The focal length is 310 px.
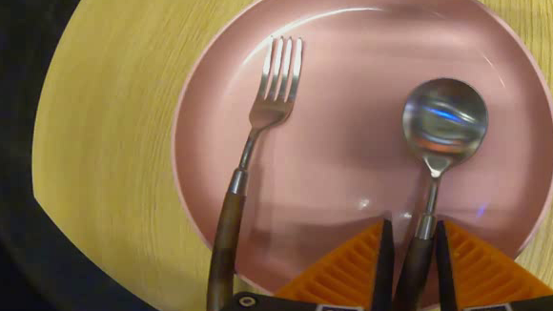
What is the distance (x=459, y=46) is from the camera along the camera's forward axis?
142 mm

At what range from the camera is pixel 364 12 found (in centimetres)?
16.7

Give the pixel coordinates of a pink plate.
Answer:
(369, 21)

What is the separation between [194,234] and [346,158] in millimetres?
126

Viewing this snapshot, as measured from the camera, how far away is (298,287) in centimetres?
10.2

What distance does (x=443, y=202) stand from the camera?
144 mm

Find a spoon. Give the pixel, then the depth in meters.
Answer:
[444,127], 0.132 meters

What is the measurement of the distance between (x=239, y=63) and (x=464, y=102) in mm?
138

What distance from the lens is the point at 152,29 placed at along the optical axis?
0.851ft

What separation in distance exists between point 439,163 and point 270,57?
0.402ft

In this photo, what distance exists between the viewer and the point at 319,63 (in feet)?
0.583

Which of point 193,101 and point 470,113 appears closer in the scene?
point 470,113

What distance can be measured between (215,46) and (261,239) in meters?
0.130

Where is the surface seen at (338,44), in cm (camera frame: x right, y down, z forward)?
(3.4, -7.6, 17.4)

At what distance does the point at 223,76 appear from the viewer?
7.59 inches

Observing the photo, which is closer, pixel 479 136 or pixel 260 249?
pixel 479 136

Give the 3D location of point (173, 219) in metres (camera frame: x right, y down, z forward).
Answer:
(-0.082, 0.056, 0.222)

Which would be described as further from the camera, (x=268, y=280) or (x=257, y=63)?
(x=257, y=63)

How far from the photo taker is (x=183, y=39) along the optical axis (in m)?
0.237

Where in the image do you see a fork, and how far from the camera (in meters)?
(273, 107), 0.182 meters
